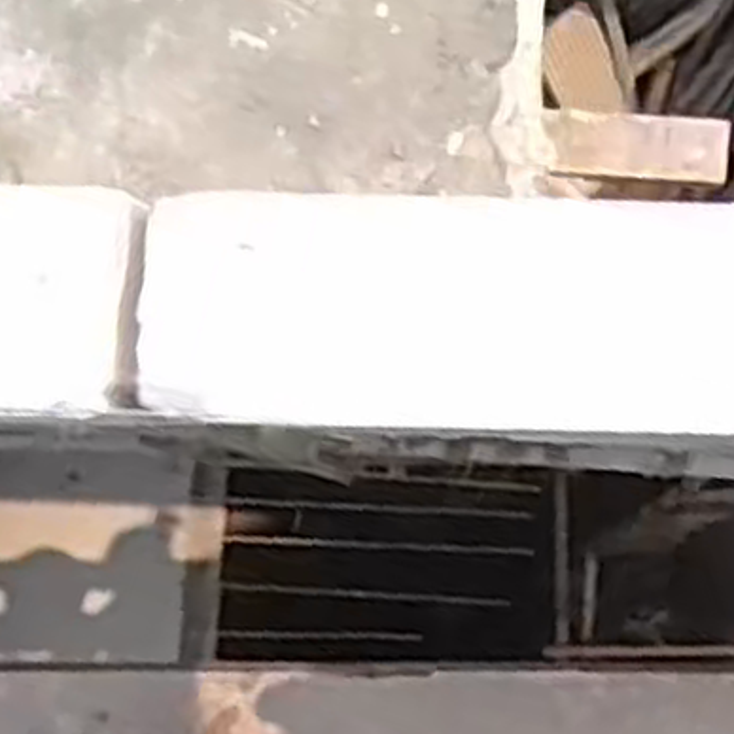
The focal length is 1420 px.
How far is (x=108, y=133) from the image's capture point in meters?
1.333

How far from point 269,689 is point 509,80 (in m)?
0.585

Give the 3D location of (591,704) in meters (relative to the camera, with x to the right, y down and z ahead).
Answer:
(0.188, 0.280, 1.198)

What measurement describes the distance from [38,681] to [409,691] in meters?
0.320

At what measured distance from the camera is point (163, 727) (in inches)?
49.69

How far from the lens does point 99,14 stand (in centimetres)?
133.6

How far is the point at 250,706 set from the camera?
1237 mm

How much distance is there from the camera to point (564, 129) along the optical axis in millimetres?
2517

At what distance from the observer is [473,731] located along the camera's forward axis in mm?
1212

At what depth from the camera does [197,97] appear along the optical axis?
1.334 metres

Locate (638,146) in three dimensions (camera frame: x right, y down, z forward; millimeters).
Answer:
(498, -404, 2551)

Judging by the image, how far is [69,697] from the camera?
1.280 meters

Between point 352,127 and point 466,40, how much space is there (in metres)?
0.135

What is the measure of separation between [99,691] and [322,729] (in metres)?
0.199

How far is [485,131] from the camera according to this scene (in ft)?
4.243

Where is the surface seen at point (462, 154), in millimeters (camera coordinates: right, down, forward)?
(87, -195, 1284)

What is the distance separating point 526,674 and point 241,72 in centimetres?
60.3

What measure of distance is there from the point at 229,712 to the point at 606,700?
0.316m
